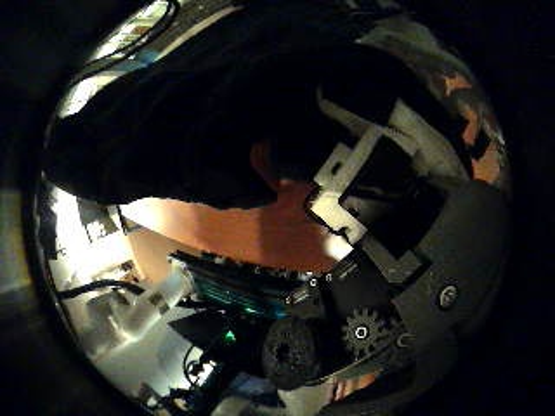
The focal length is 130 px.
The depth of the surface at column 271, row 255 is 17.2 cm.
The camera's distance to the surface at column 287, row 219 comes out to 15.1 cm.
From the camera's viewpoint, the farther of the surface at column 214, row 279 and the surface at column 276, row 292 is the surface at column 214, row 279.
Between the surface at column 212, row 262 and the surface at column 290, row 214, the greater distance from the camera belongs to the surface at column 212, row 262.
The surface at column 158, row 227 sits 27.1 cm from the camera.
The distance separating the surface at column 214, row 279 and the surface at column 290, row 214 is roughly 33.1 cm.
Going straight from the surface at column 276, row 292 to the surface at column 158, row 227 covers 33.6 cm.
